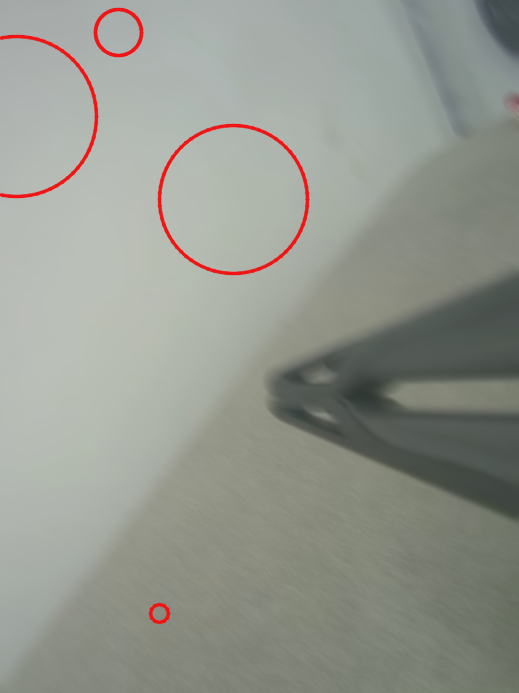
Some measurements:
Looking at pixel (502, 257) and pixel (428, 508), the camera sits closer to pixel (428, 508).
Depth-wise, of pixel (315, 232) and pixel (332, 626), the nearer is pixel (332, 626).
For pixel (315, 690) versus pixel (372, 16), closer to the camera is pixel (315, 690).
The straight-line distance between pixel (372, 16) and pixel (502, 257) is ninety-nine centimetres.
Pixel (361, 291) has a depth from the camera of forty centimetres.
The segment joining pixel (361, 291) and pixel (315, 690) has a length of thirty-three centimetres.
